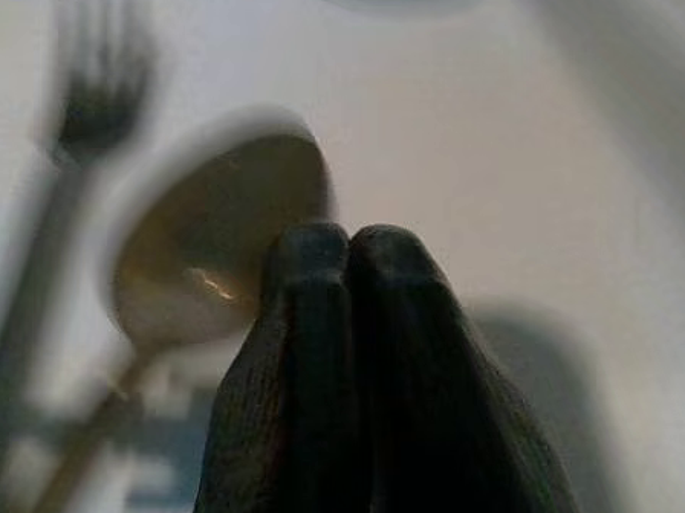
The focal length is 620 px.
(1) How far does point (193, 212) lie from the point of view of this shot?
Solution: 12.6 centimeters
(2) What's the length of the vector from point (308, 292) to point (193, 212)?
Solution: 5.8 centimeters
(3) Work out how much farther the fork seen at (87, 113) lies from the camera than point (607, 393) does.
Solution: 5.2 centimeters
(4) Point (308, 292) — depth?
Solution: 7.6 centimeters
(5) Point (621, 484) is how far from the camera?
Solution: 10.6 centimeters
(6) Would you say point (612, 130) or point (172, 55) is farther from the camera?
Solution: Point (172, 55)
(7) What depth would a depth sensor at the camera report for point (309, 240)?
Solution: 9.5 centimeters
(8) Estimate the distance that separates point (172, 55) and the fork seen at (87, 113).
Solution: 4.4 centimeters
